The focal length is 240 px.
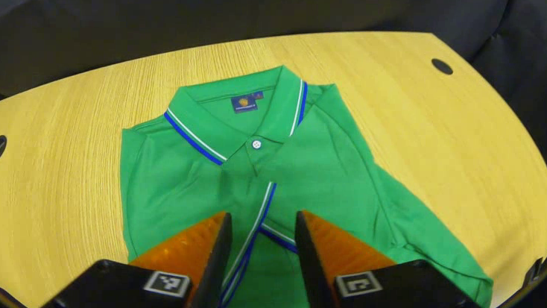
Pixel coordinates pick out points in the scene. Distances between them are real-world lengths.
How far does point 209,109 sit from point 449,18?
0.615 m

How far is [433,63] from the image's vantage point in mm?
353

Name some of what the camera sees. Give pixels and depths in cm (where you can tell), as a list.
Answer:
- green shirt (255,177): 21.8 cm
- wooden bench (48,161)

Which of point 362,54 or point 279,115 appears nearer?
point 279,115

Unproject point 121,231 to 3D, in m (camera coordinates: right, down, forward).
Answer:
(-0.140, 0.088, 0.180)

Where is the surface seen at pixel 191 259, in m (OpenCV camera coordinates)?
(-0.037, 0.057, 0.096)

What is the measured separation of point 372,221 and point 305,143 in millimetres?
109

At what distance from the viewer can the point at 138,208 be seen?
19.4cm

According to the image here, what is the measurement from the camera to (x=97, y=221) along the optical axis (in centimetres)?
18.0

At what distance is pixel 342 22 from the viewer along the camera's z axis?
36.4 centimetres

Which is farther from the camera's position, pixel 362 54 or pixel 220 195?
pixel 362 54

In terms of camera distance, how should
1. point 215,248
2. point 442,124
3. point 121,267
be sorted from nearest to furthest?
point 121,267, point 215,248, point 442,124

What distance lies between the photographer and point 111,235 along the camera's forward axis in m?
0.176

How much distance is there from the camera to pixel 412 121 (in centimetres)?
27.2

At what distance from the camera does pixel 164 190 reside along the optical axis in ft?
0.680

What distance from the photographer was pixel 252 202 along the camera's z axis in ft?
0.670

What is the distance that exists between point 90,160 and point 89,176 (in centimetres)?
2.3

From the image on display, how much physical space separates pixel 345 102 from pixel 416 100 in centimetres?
12.0
